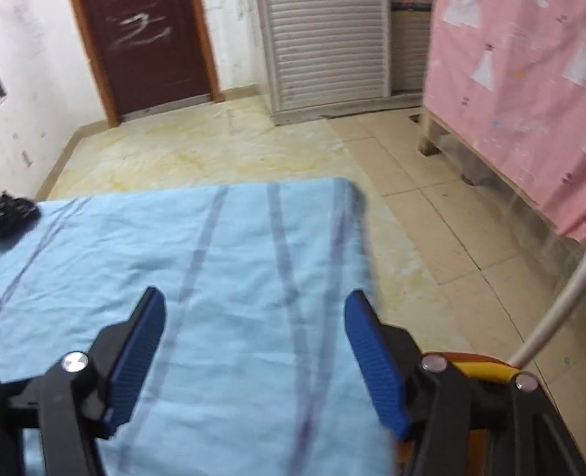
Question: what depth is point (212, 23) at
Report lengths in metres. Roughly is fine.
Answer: 2.0 meters

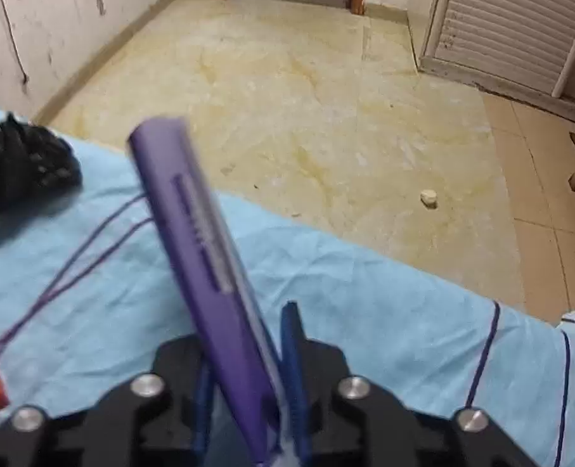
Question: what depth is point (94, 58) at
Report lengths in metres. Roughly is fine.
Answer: 1.5 meters

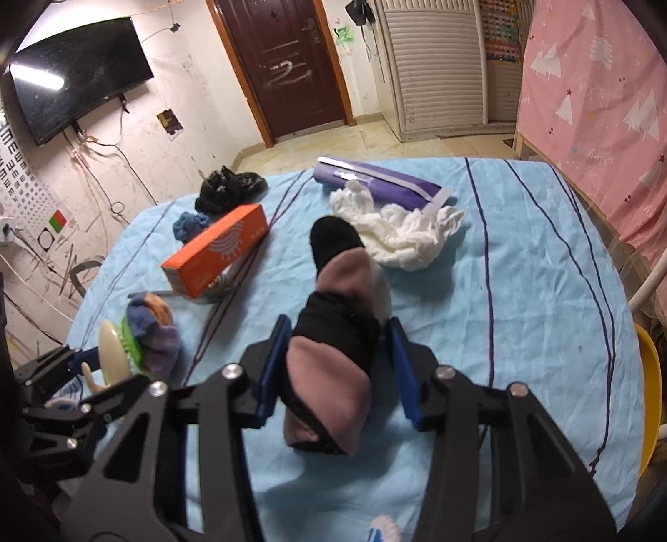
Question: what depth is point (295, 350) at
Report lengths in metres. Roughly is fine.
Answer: 0.1 meters

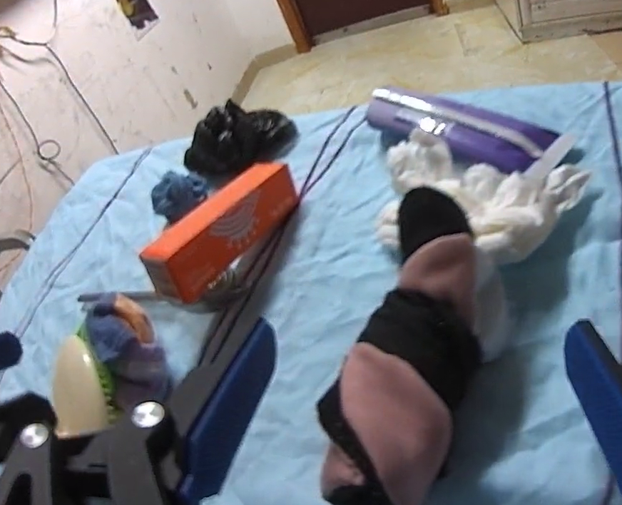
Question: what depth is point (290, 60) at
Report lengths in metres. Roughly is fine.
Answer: 2.4 meters

